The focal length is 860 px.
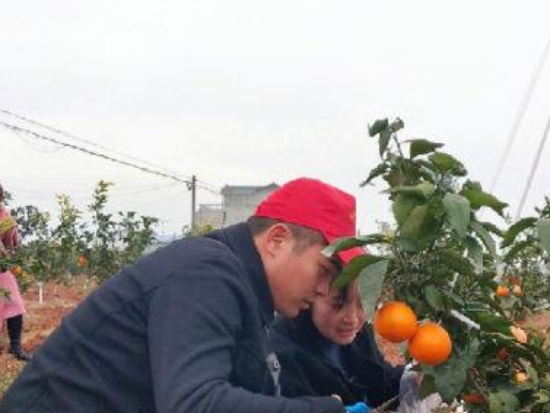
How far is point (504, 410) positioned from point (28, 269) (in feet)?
23.7

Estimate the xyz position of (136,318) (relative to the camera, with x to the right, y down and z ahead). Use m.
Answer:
(-0.30, 0.25, 1.94)

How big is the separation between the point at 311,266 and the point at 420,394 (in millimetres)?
449

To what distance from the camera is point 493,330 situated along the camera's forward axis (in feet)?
5.19

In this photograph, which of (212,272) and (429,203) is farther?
(212,272)

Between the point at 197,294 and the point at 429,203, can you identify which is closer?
the point at 429,203

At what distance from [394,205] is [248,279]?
2.02ft

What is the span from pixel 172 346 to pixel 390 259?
525 millimetres

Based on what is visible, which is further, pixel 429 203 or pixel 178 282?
pixel 178 282

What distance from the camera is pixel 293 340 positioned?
2544 mm

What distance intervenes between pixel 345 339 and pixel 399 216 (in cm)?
90

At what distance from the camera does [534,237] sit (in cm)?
156

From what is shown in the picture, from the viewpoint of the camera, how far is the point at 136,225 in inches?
620

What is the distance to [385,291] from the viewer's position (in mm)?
1667

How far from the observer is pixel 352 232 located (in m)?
2.00

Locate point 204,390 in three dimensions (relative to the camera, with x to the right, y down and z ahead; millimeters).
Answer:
(-140, 372, 1760)

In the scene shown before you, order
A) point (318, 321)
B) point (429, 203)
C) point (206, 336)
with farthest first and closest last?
point (318, 321)
point (206, 336)
point (429, 203)

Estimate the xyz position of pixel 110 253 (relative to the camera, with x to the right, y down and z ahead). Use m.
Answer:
(-2.75, 0.79, 14.83)

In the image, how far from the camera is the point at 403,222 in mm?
1461

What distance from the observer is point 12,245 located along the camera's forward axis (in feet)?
24.5

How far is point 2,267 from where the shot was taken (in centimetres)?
711

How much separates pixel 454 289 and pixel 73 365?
88 cm

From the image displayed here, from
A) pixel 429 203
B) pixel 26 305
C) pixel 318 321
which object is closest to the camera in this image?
pixel 429 203
